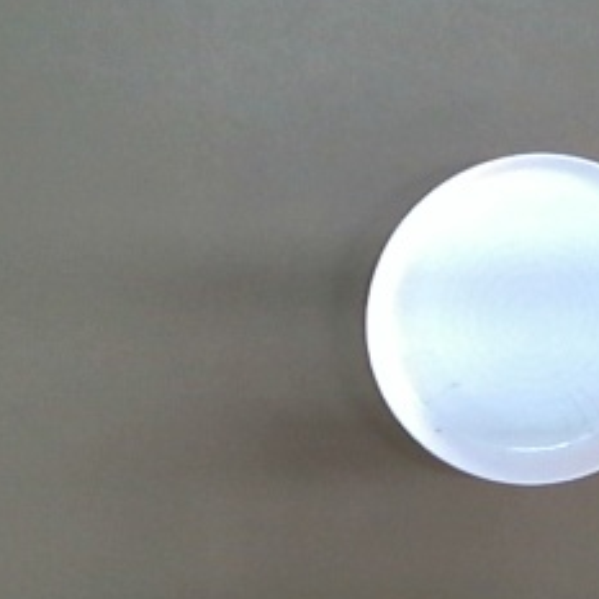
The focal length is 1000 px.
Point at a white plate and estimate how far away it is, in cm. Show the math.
Position in the image: (536, 296)
Edge pixels: (534, 155), (534, 484)
Apparent size = 484 - 155 = 329 px
Physical size ≈ 18.4 cm
Distance = focal length * physical size / apparent size = 1000 * 18.4 / 329 = 55.9 cm
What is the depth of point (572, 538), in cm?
58.9
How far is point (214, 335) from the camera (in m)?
0.561
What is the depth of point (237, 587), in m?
0.594
